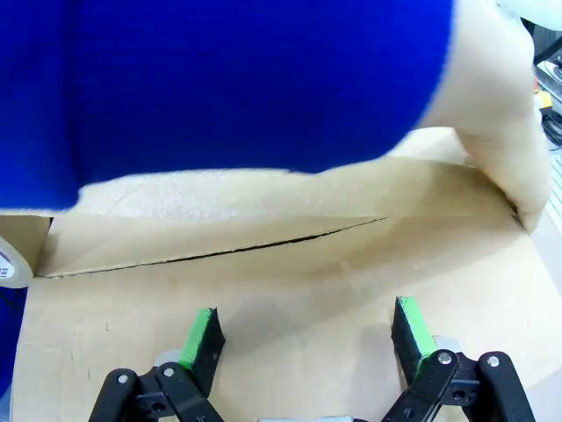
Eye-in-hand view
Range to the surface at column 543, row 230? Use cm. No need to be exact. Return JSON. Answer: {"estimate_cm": 28}
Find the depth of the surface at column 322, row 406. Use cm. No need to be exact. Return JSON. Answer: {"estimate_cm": 21}
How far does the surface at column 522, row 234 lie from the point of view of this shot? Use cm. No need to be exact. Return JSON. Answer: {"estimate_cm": 28}
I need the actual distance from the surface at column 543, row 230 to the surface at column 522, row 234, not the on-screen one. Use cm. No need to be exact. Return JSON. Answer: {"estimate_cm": 3}
